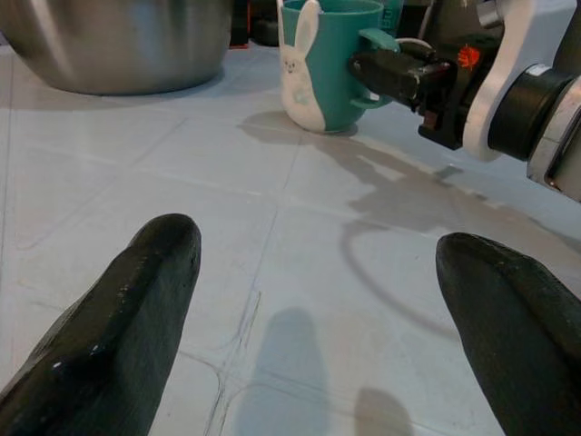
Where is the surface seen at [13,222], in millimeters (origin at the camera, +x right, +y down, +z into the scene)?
(-144, 2, 188)

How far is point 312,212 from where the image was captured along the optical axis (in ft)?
0.700

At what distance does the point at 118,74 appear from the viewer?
0.348 meters

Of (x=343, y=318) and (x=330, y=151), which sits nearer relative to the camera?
(x=343, y=318)

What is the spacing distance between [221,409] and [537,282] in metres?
0.098

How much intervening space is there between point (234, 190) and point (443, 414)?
15.9cm

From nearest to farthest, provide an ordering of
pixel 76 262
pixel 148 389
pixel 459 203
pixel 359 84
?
1. pixel 148 389
2. pixel 76 262
3. pixel 459 203
4. pixel 359 84

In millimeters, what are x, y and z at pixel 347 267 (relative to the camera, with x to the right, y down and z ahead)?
(26, 24, 177)

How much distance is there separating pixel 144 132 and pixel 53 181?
8.7 cm

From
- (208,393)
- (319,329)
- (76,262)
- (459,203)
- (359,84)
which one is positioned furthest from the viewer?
(359,84)

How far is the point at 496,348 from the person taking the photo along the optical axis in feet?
0.243

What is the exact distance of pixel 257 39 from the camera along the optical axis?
2.054 ft

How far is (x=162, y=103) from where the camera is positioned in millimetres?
351

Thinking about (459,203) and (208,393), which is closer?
(208,393)

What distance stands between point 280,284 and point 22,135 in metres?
0.242

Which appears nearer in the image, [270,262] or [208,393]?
[208,393]

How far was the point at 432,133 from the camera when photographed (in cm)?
22.5

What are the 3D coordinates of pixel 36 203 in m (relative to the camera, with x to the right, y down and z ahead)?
(-0.143, -0.009, 0.203)

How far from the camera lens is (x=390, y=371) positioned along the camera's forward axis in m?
0.133

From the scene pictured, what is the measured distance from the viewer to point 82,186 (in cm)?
22.1

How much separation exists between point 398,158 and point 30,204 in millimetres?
241

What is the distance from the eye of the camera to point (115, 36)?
0.322 m
